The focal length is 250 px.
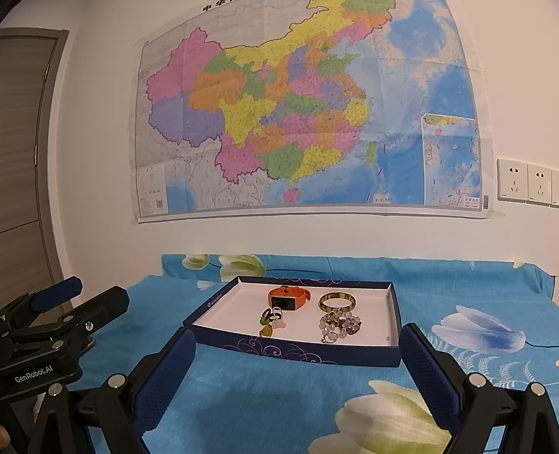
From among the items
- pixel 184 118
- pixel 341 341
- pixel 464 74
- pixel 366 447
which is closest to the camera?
pixel 366 447

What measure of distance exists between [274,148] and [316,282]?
291mm

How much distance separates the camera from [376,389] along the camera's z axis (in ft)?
0.676

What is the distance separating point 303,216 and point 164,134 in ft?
1.485

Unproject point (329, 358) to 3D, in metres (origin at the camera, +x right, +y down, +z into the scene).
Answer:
(0.057, 0.151, 0.257)

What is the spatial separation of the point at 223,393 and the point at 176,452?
0.091 m

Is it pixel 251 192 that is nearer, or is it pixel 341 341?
pixel 341 341

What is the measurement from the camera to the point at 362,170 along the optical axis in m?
0.472

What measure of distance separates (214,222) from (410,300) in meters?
0.468

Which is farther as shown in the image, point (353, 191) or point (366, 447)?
point (353, 191)

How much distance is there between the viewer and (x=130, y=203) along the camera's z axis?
711 mm

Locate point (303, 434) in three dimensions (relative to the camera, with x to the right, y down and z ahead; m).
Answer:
(0.019, 0.182, 0.165)

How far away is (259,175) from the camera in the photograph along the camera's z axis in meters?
0.548

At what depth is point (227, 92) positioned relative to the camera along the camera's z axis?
0.535m

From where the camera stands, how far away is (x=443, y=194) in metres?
0.424

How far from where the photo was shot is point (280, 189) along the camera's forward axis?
53.7 centimetres

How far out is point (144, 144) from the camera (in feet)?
2.138
